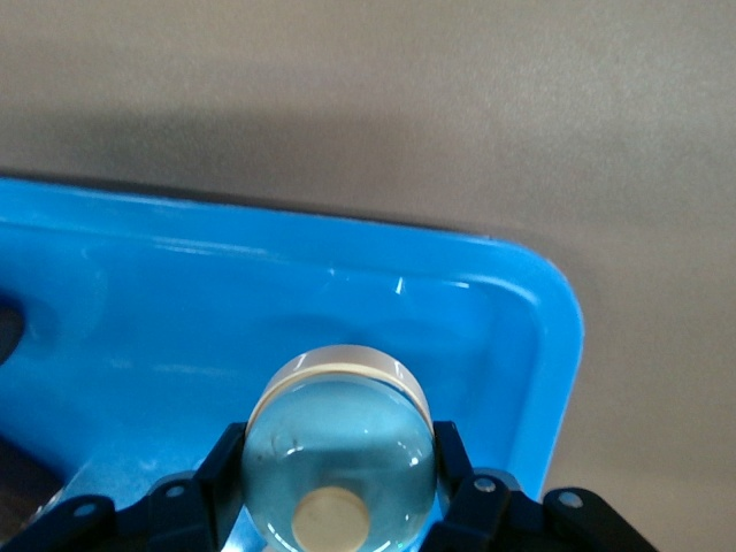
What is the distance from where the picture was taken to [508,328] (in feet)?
0.54

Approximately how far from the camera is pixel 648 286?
0.560 ft

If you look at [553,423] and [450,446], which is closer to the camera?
[450,446]

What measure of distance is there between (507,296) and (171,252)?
5.06 inches

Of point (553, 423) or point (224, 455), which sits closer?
point (224, 455)

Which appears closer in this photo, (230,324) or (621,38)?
(621,38)

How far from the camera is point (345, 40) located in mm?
150

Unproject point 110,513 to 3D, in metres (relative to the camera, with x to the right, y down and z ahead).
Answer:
(-0.061, 0.056, 0.104)

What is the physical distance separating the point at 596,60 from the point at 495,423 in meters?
0.14

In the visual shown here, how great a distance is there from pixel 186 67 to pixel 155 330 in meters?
0.10

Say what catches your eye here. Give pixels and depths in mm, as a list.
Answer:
- bell [338,443]: 115 mm

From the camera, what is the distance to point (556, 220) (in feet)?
0.54

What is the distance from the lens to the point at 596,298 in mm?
173

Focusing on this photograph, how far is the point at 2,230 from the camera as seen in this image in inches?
6.97

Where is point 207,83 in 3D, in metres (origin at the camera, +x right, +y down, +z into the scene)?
(-0.058, -0.069, 0.157)

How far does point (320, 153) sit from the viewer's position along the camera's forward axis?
0.16m

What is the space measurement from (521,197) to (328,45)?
87 mm

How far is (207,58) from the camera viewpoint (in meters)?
0.15
